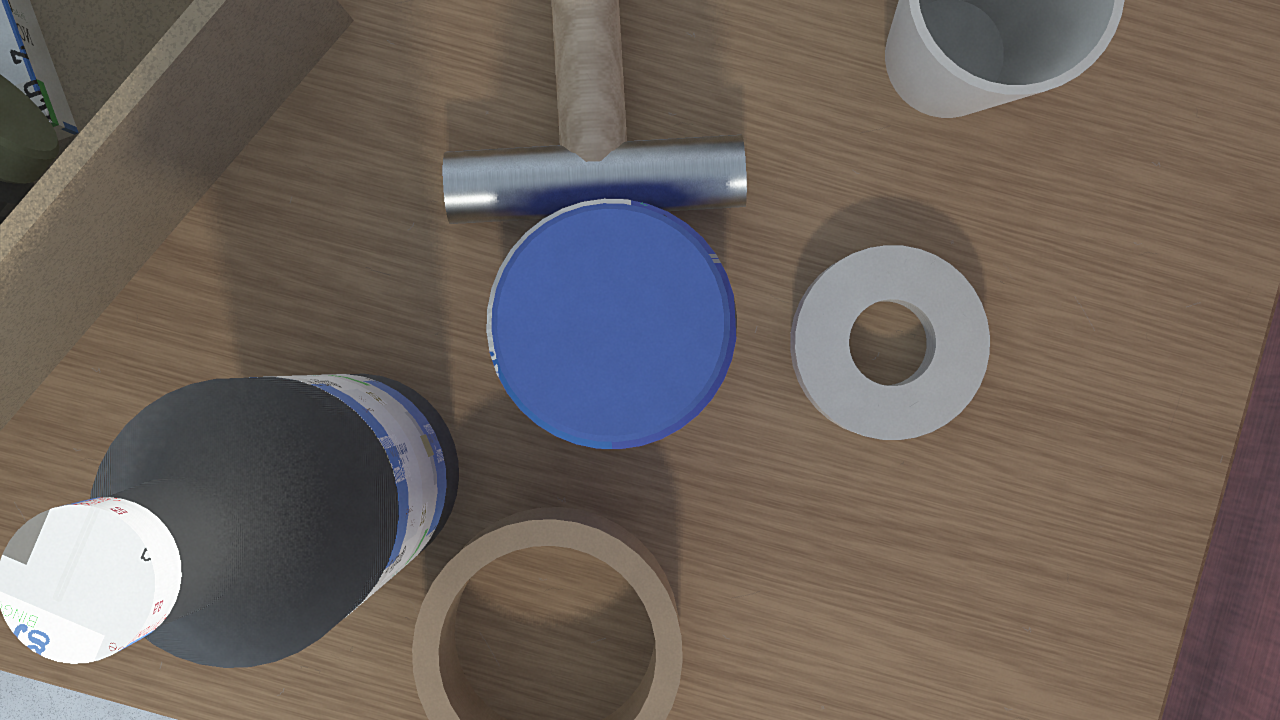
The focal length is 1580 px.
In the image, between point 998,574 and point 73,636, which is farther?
point 998,574

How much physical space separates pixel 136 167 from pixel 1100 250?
0.35m

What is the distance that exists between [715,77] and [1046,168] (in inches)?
5.13

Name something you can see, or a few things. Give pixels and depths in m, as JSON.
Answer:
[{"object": "jar", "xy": [611, 323], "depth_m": 0.500}]

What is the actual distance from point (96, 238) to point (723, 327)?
0.22 metres

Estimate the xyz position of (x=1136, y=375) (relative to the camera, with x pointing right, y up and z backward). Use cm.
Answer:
(18.8, -0.6, -60.0)

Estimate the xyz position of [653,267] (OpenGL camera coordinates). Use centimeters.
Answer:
(0.4, 2.9, -50.0)

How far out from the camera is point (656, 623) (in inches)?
21.71

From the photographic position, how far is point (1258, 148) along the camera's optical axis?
60.0 cm

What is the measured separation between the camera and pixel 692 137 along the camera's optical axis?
23.07 inches

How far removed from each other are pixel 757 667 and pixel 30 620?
1.139 feet

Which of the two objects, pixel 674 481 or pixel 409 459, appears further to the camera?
pixel 674 481

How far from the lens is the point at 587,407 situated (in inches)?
19.70

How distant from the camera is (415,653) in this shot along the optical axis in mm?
552

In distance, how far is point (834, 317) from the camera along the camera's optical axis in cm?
58.1

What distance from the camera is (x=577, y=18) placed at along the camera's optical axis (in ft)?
1.89

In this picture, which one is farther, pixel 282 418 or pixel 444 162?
pixel 444 162

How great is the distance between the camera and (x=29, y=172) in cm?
53.2
